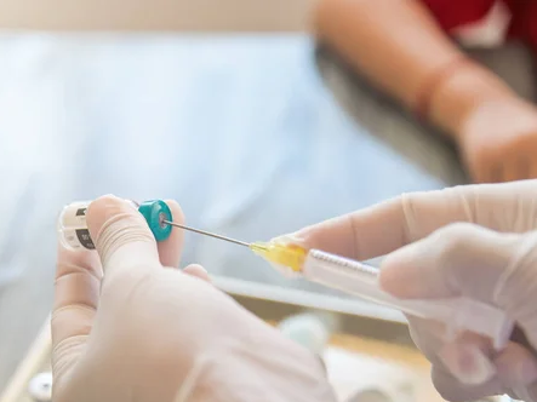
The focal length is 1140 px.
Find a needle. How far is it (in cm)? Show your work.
Pixel: (207, 234)
Edge pixels: (161, 220), (250, 246)
Apparent size = √((250 - 161)² + (246 - 220)²) = 93 px
Actual size ≈ 2.7 cm
Depth = focal length · actual size / apparent size = 1140 · 2.7 / 93 = 33.1 cm
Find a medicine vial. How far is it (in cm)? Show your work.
Pixel: (81, 233)
Edge pixels: (57, 229), (172, 216)
Apparent size = √((172 - 57)² + (229 - 216)²) = 116 px
Actual size ≈ 3.5 cm
Depth = focal length · actual size / apparent size = 1140 · 3.5 / 116 = 34.4 cm
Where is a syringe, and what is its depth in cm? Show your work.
Pixel: (371, 288)
Edge pixels: (167, 220), (509, 332)
Apparent size = √((509 - 167)² + (332 - 220)²) = 360 px
Actual size ≈ 9.6 cm
Depth = focal length · actual size / apparent size = 1140 · 9.6 / 360 = 30.4 cm
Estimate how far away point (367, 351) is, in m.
0.422
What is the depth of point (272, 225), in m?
0.510
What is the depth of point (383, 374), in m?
0.410
